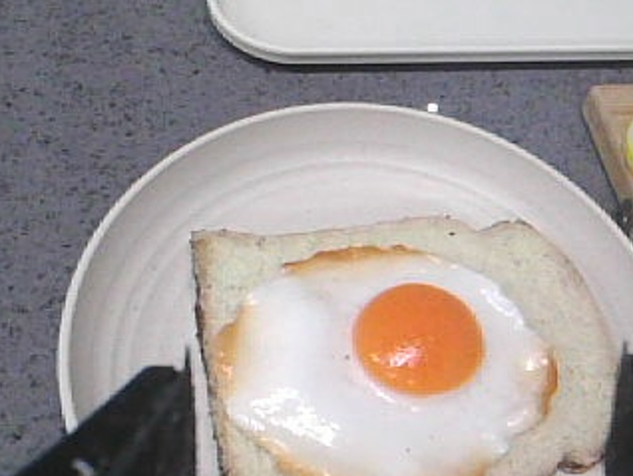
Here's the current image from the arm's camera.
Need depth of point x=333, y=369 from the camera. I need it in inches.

around 11.8 in

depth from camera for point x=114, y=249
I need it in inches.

around 12.6 in

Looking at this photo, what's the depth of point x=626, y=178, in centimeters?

around 37.8 cm

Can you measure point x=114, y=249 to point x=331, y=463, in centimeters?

around 9.9 cm

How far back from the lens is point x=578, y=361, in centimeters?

around 32.0 cm

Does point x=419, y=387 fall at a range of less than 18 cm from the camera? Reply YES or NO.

NO

